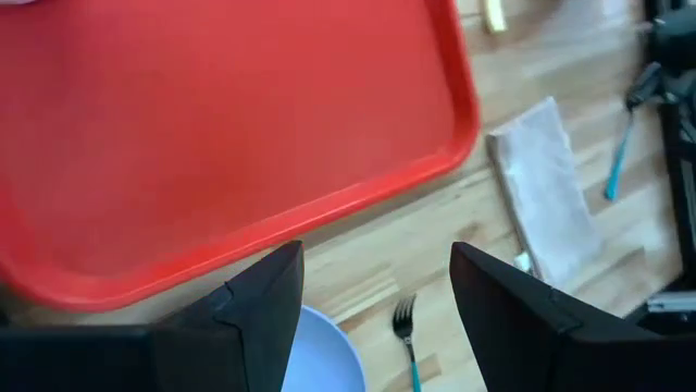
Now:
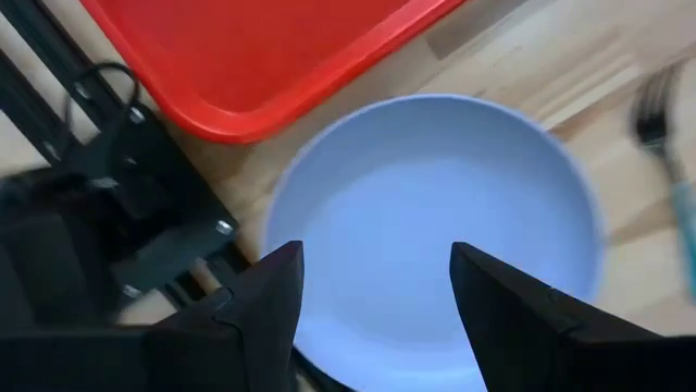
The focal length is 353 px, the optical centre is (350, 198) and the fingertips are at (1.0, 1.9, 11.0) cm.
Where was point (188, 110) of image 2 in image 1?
[30, 272]
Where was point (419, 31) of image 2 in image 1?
[283, 239]
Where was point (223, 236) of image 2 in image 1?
out of view
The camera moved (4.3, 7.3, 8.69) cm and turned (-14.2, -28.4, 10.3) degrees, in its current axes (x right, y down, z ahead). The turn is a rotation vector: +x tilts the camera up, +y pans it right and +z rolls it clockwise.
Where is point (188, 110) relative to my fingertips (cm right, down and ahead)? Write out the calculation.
In image 1: (30, 272)
Lens distortion: small
Without the rotation = (30, 272) rotated by (14.2, 28.4, -10.3) degrees = (273, 204)
Parallax in y = 204 − 110 = 94 px
Pixels from centre = 204 − 198 = 6 px
Depth = (focal length × move down − pixels from centre × move ahead) / parallax = (353 × 7.3 − 6 × 8.69) / 94 = (2576.9 − 52.14) / 94 = 2524.76 / 94 = 26.9 cm
Right of the camera = (x − centre x) × depth / focal length = (188 − 350) × 26.9 / 353 = -12.3 cm
Down from the camera = (y − centre y) × depth / focal length = (110 − 198) × 26.9 / 353 = -6.7 cm
Offset = (right, down, depth) − fingertips = (-12.3, -6.7, 26.9) − (1.0, 1.9, 11.0) = (-13.3, -8.6, 15.9) cm
Would closing now pinch that exact spot? no
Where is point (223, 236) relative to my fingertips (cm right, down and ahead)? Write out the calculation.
In image 1: out of view, so can't triangulate
Depth by eye ≈ 27.8 cm
Right of the camera = (x − centre x) × depth / focal length = (223 − 350) × 27.8 / 353 = -10.0 cm
Down from the camera = (y − centre y) × depth / focal length = (236 − 198) × 27.8 / 353 = 3.0 cm
Offset = (right, down, depth) − fingertips = (-10.0, 3.0, 27.8) − (1.0, 1.9, 11.0) = (-11.0, 1.1, 16.8) cm
Would closing now pinch that exact spot? no
